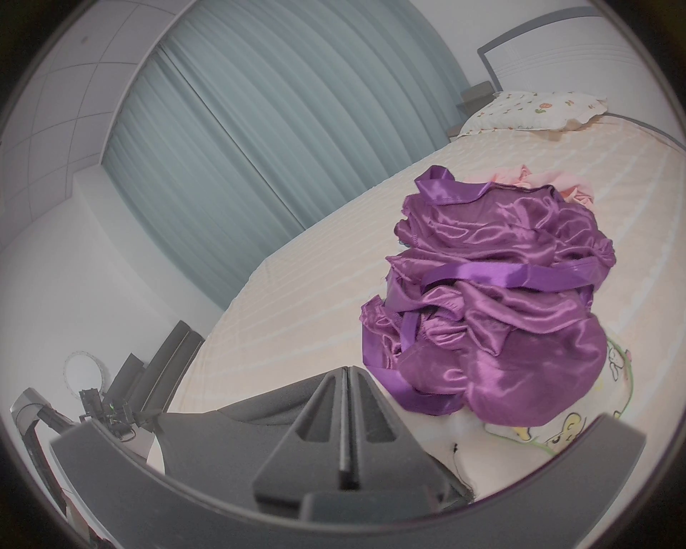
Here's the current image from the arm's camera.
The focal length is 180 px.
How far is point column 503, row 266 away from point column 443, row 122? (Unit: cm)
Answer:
157.0 cm
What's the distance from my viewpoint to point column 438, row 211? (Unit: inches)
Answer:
8.7 in
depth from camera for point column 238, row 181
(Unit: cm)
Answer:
128.6 cm
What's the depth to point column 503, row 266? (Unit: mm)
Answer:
108 mm
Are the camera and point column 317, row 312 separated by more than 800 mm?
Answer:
no
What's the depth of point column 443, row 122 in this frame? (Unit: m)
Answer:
1.019 m
